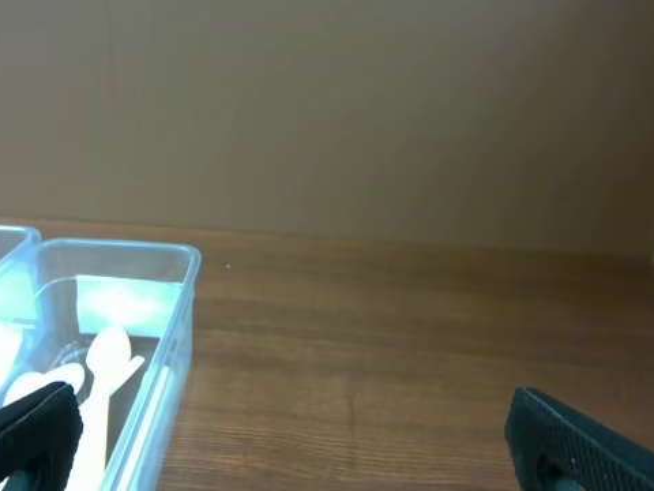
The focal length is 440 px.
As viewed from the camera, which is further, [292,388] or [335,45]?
[335,45]

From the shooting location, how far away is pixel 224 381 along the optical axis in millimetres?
357

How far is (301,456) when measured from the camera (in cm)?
30.2

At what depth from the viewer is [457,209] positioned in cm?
63.1

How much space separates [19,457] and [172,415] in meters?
0.260

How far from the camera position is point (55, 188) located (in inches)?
22.85

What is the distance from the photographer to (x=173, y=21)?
19.56 inches

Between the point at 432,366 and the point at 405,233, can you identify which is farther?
the point at 405,233

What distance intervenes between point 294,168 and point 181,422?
14.38 inches

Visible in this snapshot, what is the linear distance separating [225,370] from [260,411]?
5.4 centimetres

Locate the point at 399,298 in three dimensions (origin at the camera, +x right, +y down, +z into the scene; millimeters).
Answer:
(81, 59, 505)

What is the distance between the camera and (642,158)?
613mm

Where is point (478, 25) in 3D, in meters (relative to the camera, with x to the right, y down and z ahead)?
(0.175, -0.256, 0.524)

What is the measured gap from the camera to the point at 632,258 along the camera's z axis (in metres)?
0.679

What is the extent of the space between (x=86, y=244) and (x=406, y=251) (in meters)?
0.414

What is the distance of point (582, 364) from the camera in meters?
0.431

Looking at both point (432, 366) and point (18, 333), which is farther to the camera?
point (432, 366)

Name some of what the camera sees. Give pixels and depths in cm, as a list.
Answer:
- plain wall (338, 109): 55.8 cm
- spoon container (177, 321): 26.7 cm
